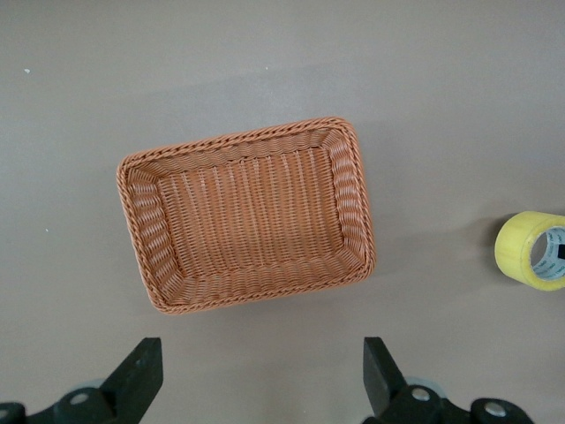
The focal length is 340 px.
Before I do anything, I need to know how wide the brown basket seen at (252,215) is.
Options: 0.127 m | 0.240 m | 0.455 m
0.240 m

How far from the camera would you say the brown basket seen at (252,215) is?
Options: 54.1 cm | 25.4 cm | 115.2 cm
54.1 cm

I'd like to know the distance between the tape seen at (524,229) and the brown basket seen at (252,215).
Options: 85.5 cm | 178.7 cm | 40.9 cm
40.9 cm

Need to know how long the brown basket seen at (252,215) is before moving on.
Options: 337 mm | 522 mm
337 mm

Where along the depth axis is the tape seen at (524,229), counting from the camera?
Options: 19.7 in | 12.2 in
19.7 in

